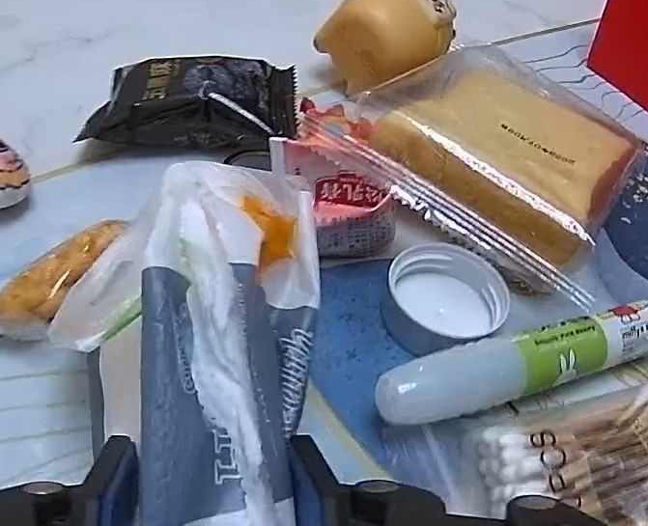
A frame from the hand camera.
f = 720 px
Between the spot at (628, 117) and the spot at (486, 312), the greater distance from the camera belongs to the spot at (628, 117).
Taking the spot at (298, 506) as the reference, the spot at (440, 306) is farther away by 10.9 cm.
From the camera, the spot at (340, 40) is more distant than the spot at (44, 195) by 6.2 cm.
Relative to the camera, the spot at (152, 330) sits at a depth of 13.0 cm.
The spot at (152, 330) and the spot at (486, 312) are 12.8 cm apart.
